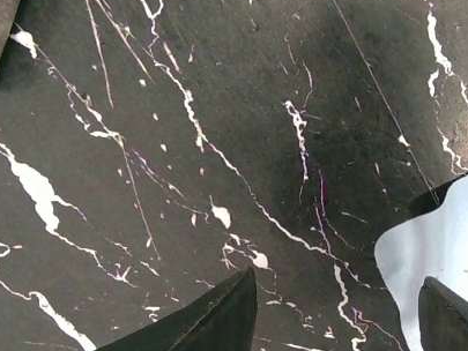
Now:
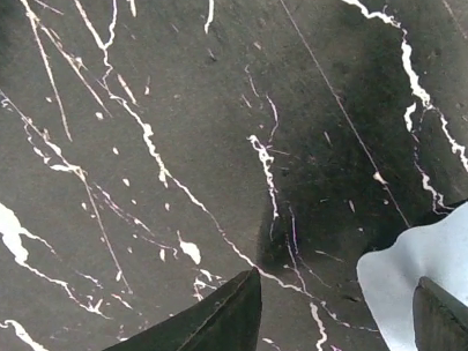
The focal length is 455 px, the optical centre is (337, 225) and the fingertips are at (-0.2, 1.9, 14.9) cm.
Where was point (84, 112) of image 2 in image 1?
[128, 79]
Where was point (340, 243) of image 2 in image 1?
[365, 204]
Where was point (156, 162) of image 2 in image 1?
[194, 127]
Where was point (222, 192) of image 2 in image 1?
[256, 155]
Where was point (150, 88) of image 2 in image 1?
[194, 56]
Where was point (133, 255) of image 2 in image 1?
[165, 221]
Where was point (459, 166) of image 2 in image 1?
out of view
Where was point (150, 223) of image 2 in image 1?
[184, 188]
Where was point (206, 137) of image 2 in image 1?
[244, 103]
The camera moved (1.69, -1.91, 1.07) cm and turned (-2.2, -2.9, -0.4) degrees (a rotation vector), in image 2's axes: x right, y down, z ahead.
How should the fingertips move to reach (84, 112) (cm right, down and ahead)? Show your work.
In image 1: (128, 79)
Lens distortion: small
With the camera's turn undone = (128, 79) rotated by (2.2, 2.9, 0.4) degrees = (154, 62)
Parallax in x = 154 - 84 = 70 px
Pixels from centre = 154 - 337 = -183 px
Depth = (focal length × move right - pixels from centre × move ahead) / parallax = (455 × 1.69 - (-183) × 1.07) / 70 = (768.95 - (-195.81)) / 70 = 964.76 / 70 = 13.8 cm
Right of the camera = (x - centre x) × depth / focal length = (84 - 337) × 13.8 / 455 = -7.7 cm
Down from the camera = (y - centre y) × depth / focal length = (112 - 225) × 13.8 / 455 = -3.4 cm
From the fingertips = (right, down, depth) - fingertips = (-7.7, -3.4, 13.8) - (-0.2, 1.9, 14.9) = (-7.5, -5.3, -1.1) cm
Between the fingers? no
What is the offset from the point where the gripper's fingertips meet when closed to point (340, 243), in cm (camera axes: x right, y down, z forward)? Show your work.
In image 1: (365, 204)
Lens distortion: small
With the camera's turn undone = (365, 204) rotated by (2.2, 2.9, 0.4) degrees = (389, 187)
Parallax in y = 187 - 243 = -56 px
Pixels from centre = 187 - 225 = -38 px
Depth = (focal length × move down - pixels from centre × move ahead) / parallax = (455 × (-1.91) - (-38) × 1.07) / (-56) = (-869.05 - (-40.66)) / (-56) = -828.39 / (-56) = 14.8 cm
Right of the camera = (x - centre x) × depth / focal length = (340 - 337) × 14.8 / 455 = 0.1 cm
Down from the camera = (y - centre y) × depth / focal length = (243 - 225) × 14.8 / 455 = 0.6 cm
From the fingertips = (right, down, depth) - fingertips = (0.1, 0.6, 14.8) - (-0.2, 1.9, 14.9) = (0.3, -1.3, -0.1) cm
Between the fingers? maybe
